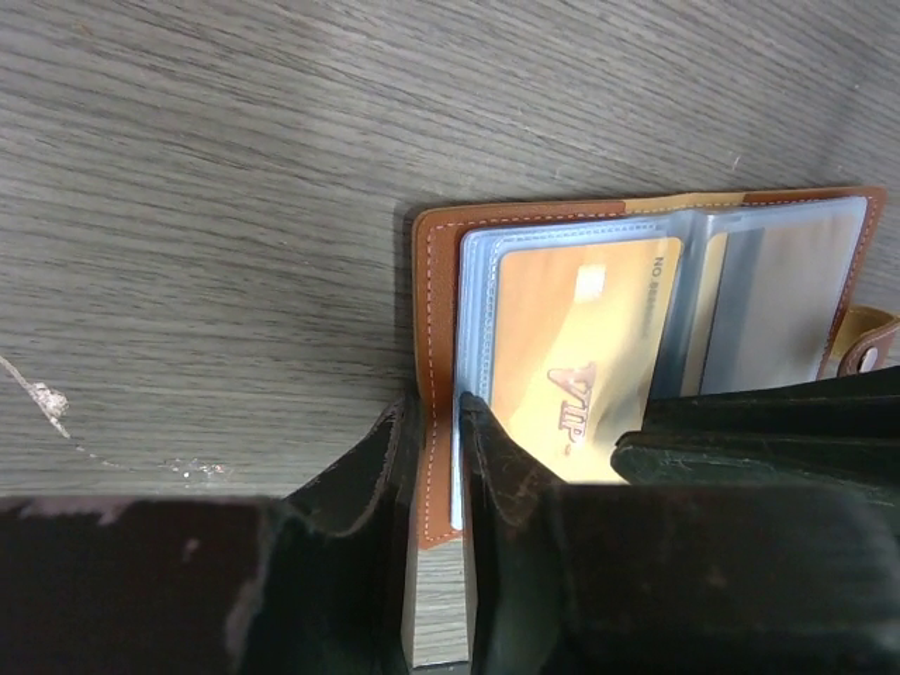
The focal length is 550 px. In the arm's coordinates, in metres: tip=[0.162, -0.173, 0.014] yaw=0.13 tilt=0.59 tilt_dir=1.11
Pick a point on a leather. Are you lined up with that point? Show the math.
Leather: at (439, 231)
Going straight down, the gripper lands at: (438, 407)
Gap right in the image ≈ 0.001 m
Gap up in the image ≈ 0.047 m
Image right, in the arm's axes = (cos(yaw), sin(yaw)) = (cos(0.13), sin(0.13)) = (0.992, 0.130)
Image up, in the arm's axes = (-sin(yaw), cos(yaw)) = (-0.130, 0.992)
Move = gap right × image right + gap up × image up = 0.001 × (0.992, 0.130) + 0.047 × (-0.130, 0.992) = (-0.005, 0.047) m
New position = tip + move = (0.162, -0.173) + (-0.005, 0.047) = (0.157, -0.126) m
Length of the move = √((-0.005)² + 0.047²) = 0.047 m
Lined up (within 0.02 m)? 0.047 ≥ 0.02, so no
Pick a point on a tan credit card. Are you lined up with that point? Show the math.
Tan credit card: at (582, 310)
Going straight down, the gripper lands at: (438, 407)
Gap right in the image ≈ 0.042 m
Gap up in the image ≈ 0.023 m
Image right, in the arm's axes = (cos(yaw), sin(yaw)) = (cos(0.13), sin(0.13)) = (0.992, 0.130)
Image up, in the arm's axes = (-sin(yaw), cos(yaw)) = (-0.130, 0.992)
Move = gap right × image right + gap up × image up = 0.042 × (0.992, 0.130) + 0.023 × (-0.130, 0.992) = (0.039, 0.028) m
New position = tip + move = (0.162, -0.173) + (0.039, 0.028) = (0.201, -0.145) m
Length of the move = √(0.039² + 0.028²) = 0.048 m
Lined up (within 0.02 m)? 0.048 ≥ 0.02, so no
